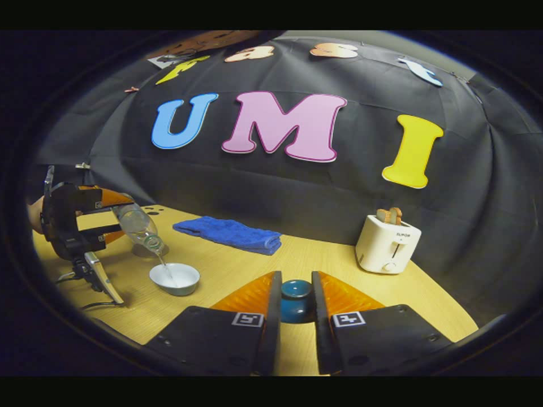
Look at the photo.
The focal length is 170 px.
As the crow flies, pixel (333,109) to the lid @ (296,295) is 0.571 metres.
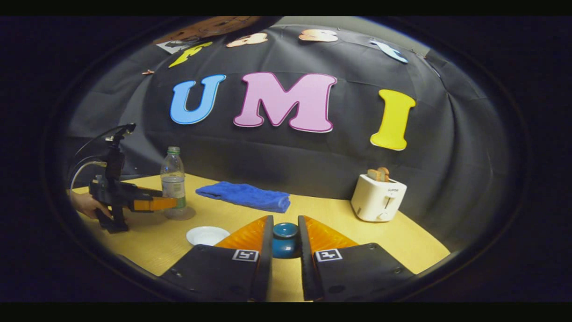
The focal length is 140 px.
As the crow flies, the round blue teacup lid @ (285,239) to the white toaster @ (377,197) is 0.364 metres.
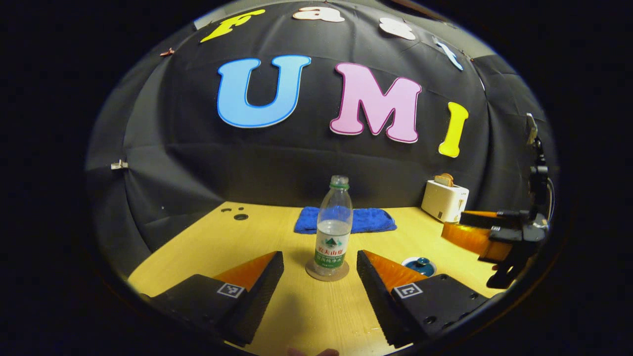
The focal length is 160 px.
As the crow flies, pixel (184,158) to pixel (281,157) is 0.469 metres.
